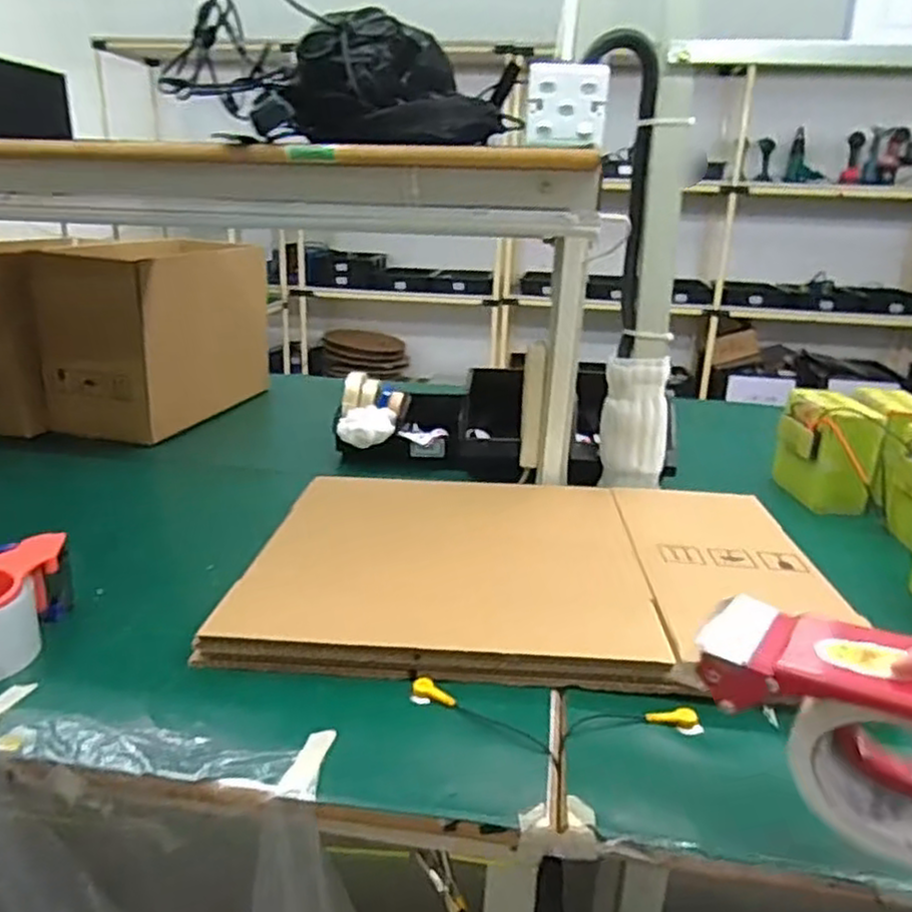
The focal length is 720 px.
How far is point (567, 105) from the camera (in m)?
0.787
